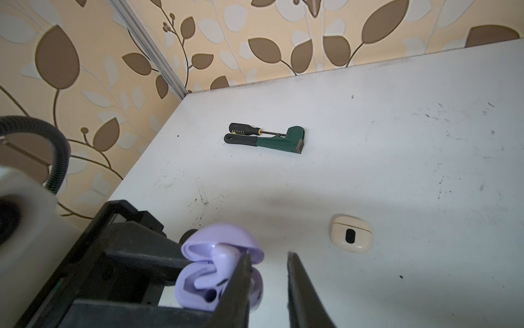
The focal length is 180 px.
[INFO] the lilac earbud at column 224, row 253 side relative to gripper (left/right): Left.
